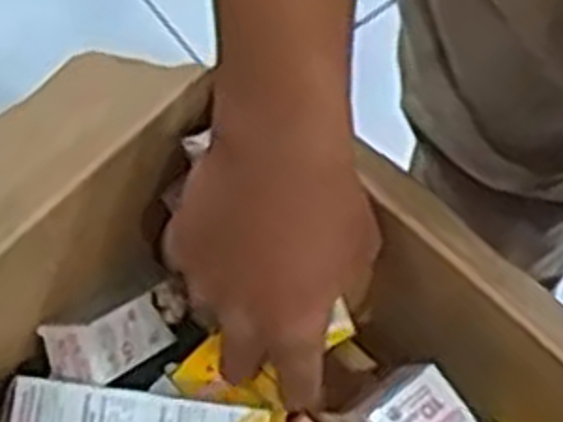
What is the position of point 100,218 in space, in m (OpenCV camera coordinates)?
(-0.081, 0.003, 0.552)

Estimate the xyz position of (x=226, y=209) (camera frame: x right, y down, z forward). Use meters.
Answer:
(-0.021, -0.001, 0.477)

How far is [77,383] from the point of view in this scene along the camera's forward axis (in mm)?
578

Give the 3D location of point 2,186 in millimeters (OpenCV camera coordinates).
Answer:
(-124, -11, 547)

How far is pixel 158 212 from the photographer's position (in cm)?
60.5

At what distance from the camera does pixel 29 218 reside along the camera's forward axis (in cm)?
50.9

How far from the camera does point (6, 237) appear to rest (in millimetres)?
507

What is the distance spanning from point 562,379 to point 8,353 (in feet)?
0.840

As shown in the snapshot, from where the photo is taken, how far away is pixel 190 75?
0.538 meters

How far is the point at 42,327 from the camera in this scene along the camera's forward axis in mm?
586

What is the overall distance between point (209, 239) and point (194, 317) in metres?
0.143

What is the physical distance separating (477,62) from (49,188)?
0.264 metres

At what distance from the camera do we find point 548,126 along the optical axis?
2.427ft

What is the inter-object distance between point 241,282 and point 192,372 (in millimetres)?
142

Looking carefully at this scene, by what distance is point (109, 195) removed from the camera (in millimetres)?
541

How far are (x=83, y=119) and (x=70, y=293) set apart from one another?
0.295 feet

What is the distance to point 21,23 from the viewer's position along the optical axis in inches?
53.40
